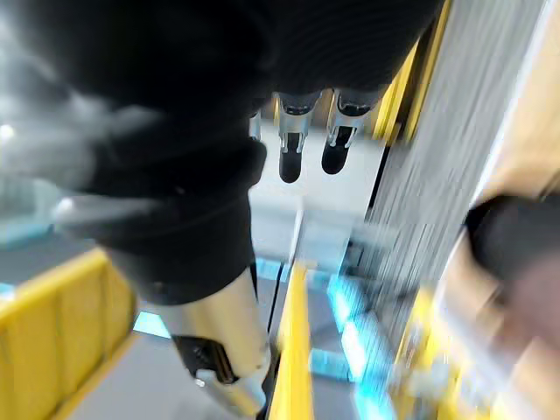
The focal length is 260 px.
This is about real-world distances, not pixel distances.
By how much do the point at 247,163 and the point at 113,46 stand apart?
0.032m

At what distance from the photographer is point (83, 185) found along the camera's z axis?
0.055m

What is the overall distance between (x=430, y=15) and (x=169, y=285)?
0.334 ft

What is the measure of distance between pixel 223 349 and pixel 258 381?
31 mm

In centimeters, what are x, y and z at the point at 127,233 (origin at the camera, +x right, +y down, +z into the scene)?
(-3.4, 0.3, 6.2)

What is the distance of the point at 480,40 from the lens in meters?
1.161

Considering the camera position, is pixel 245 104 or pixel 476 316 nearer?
pixel 245 104

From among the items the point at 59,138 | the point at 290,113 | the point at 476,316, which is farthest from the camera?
the point at 476,316

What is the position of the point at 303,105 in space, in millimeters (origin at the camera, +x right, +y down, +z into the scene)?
(13, -49, 113)

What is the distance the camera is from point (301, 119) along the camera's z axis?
147 millimetres

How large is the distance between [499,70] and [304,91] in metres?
1.409

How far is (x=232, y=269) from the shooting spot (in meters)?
0.081

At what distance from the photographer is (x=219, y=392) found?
0.110 meters

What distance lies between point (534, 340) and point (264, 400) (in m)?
0.265

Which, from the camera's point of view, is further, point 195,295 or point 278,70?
point 195,295

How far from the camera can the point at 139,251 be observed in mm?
69

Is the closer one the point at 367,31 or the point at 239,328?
the point at 367,31

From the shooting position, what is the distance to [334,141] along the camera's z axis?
163mm

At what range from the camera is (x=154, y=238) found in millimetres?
65

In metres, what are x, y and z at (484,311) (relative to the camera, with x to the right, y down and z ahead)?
(0.249, 0.108, 0.311)

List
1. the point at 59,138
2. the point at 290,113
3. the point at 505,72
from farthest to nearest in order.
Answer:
the point at 505,72 → the point at 290,113 → the point at 59,138

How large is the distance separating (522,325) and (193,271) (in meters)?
0.331

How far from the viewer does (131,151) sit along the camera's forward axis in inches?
2.03
